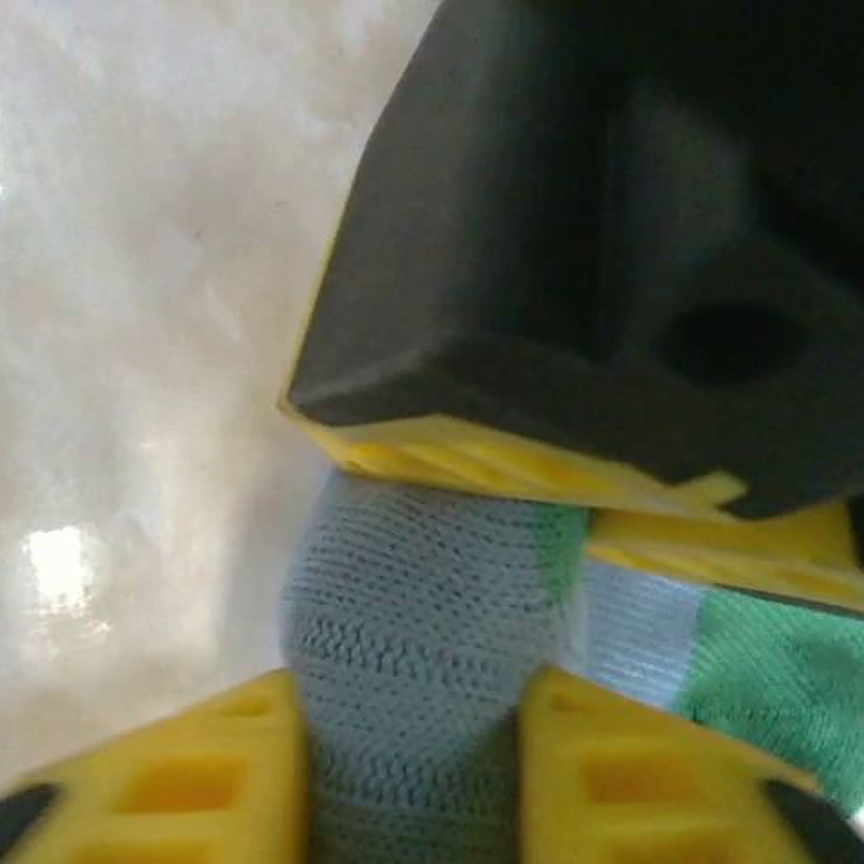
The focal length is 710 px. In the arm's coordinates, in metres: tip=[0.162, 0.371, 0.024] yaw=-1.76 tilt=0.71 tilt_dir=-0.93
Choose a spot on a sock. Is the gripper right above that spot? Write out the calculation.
Sock: at (423, 594)
Where the gripper would land: (337, 673)
Gap right in the image ≈ -0.010 m, ignoring height (the point only appears right of the landing spot because of the viewpoint)
Gap up in the image ≈ 0.019 m
Image right, in the arm's axes = (cos(yaw), sin(yaw)) = (cos(-1.76), sin(-1.76)) = (-0.188, -0.982)
Image up, in the arm's axes = (-sin(yaw), cos(yaw)) = (0.982, -0.188)
Move = gap right × image right + gap up × image up = -0.010 × (-0.188, -0.982) + 0.019 × (0.982, -0.188) = (0.021, 0.006) m
New position = tip + move = (0.162, 0.371) + (0.021, 0.006) = (0.183, 0.377) m
Distance to move = √(0.021² + 0.006²) = 0.022 m
Lined up (within 0.02 m)? 0.022 ≥ 0.02, so no
